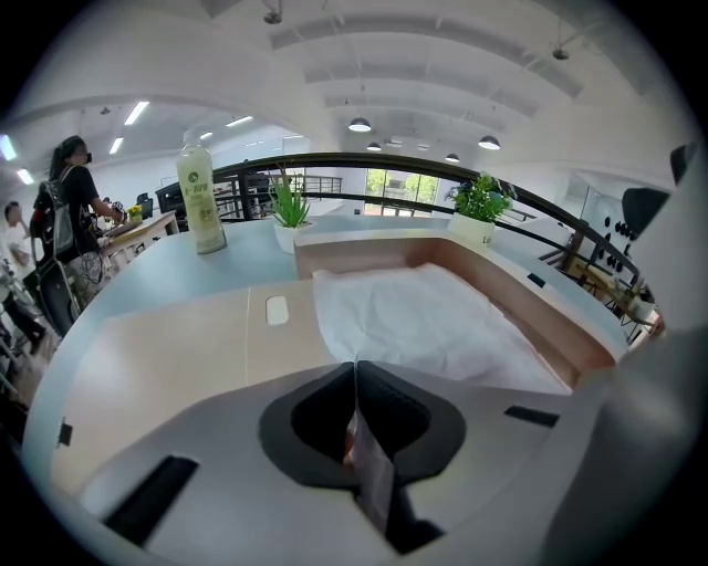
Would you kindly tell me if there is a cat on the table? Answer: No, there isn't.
How far is the crinkled white paper sheet @ (427, 316) from me, looking through this camera? Answer: It's about 13 cm away.
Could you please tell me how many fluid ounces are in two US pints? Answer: 32 US fluid ounces
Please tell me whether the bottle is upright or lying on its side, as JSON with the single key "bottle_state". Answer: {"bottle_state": "upright"}
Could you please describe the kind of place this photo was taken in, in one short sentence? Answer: It is a bright, spacious indoor room with a white ceiling and hanging lamps.
